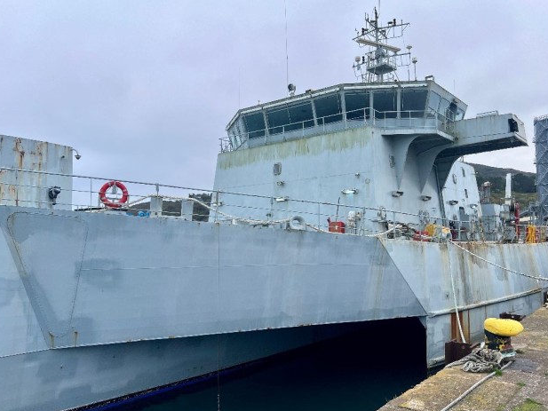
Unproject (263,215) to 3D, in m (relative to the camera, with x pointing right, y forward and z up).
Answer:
(-0.30, 13.04, -0.28)

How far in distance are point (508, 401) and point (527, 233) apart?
14.8 meters

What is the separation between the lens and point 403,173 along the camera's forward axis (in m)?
12.6

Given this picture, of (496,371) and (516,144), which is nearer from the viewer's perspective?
(496,371)

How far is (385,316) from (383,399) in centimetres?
171

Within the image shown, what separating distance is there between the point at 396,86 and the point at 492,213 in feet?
34.9

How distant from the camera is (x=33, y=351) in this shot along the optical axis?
21.9 feet

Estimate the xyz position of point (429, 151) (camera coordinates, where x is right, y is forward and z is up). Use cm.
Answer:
(462, 1352, 161)

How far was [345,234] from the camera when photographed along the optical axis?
9280mm

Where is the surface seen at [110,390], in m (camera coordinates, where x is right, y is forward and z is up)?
(-2.77, 7.86, -3.13)

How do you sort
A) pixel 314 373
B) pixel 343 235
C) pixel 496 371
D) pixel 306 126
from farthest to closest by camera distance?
pixel 306 126 → pixel 314 373 → pixel 343 235 → pixel 496 371

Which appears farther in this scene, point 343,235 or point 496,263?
point 496,263

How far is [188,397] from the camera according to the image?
9151mm

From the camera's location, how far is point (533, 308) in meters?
16.5

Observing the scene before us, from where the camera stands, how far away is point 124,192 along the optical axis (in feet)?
25.0

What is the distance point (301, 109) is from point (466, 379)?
9.03m

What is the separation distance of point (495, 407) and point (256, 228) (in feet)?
15.2

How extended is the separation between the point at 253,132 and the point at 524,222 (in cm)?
1548

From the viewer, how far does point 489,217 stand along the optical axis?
18.5 meters

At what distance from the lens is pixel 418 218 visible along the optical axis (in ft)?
43.0

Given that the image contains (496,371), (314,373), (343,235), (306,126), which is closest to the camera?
(496,371)

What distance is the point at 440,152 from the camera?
14241mm
